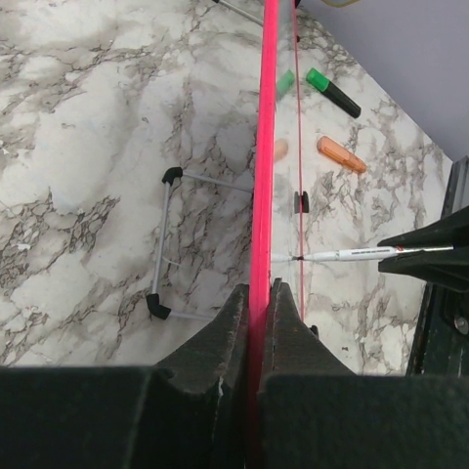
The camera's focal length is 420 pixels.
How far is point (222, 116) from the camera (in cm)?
50.6
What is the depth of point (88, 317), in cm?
32.9
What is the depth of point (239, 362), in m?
0.080
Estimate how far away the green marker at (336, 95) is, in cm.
67.5
